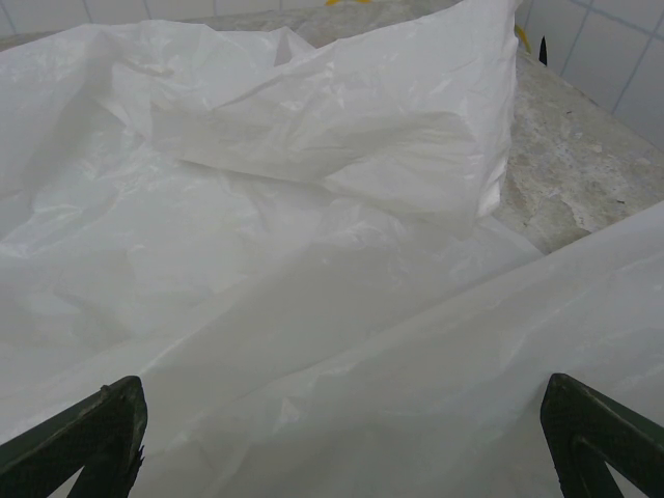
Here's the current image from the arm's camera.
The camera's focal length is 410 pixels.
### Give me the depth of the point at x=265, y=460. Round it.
The point at x=265, y=460 sits about 5 in away.

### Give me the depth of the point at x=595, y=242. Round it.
The point at x=595, y=242 sits about 7 in away.

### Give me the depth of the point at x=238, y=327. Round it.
The point at x=238, y=327 sits about 6 in away.

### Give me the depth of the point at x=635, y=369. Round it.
The point at x=635, y=369 sits about 6 in away.

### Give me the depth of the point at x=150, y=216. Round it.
The point at x=150, y=216 sits about 8 in away.

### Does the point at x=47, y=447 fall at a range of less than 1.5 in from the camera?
No

